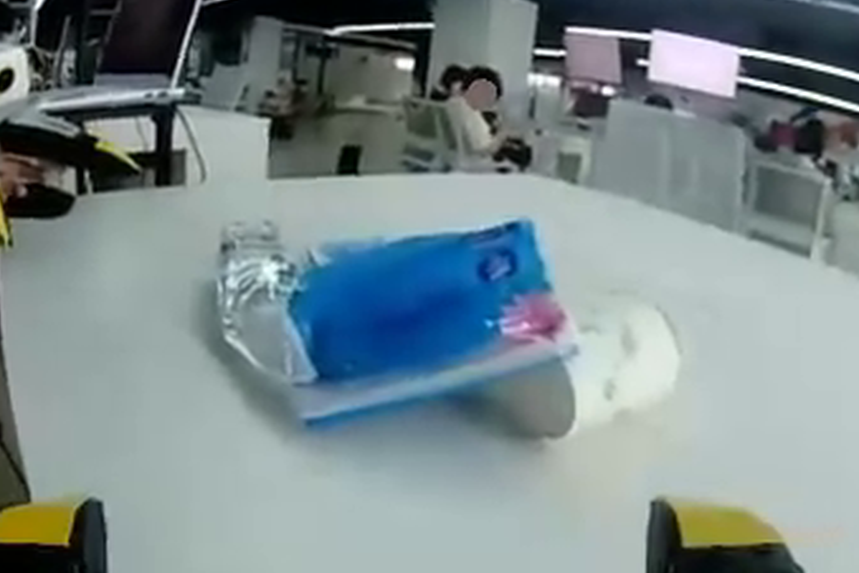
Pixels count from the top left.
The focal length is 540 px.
(1) Looking at the frame, which way is the laptop from the blue package, up or down?
Solution: Up.
(2) In the displayed image, does the blue package lie down or up relative to the monitor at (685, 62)?
Solution: Down.
(3) When the laptop is the comparison point, does the blue package sit farther from the camera or closer to it?
Solution: Closer.
(4) Which is it for the laptop to reach the monitor: farther from the camera, or closer to it?
Solution: Farther.
(5) Is the blue package broader than 3 cm? Answer yes or no.
Solution: Yes.
